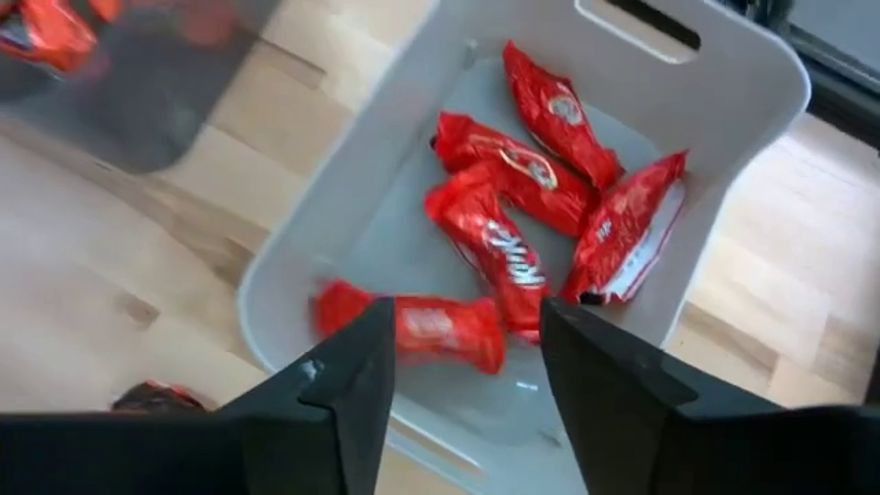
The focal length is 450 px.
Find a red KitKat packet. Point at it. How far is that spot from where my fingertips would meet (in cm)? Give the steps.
Where the fingertips would meet: pixel (481, 320), depth ≈ 10.9 cm
Red KitKat packet: pixel (536, 183), depth ≈ 21.0 cm
Forward = object depth - fingertip depth = 21.0 - 10.9 = 10.1 cm
Right of the fingertips ≈ 3.6 cm
Down from the fingertips ≈ -4.7 cm
Distance = √(forward² + right² + down²) = √(10.1² + 3.6² + (-4.7)²) = 11.7 cm
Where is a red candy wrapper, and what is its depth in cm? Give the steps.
Pixel: (547, 103)
Edge pixels: (509, 41), (601, 190)
Apparent size = √((601 - 509)² + (190 - 41)²) = 175 px
Real size ≈ 8.8 cm
Depth = focal length × real size / apparent size = 450 × 8.8 / 175 = 22.6 cm
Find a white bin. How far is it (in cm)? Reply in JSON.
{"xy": [712, 105], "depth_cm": 19.4}
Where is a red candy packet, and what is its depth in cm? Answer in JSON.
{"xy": [447, 329], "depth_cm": 18.6}
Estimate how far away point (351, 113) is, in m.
0.233
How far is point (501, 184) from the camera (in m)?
0.212
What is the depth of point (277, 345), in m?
0.142
